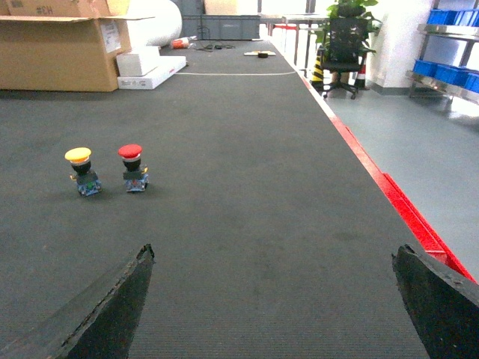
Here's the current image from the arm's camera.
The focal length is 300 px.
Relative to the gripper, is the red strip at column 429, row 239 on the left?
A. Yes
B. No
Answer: B.
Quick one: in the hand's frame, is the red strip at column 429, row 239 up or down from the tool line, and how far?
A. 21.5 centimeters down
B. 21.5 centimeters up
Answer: A.
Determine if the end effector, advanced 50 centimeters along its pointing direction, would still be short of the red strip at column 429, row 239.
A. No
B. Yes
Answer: A.
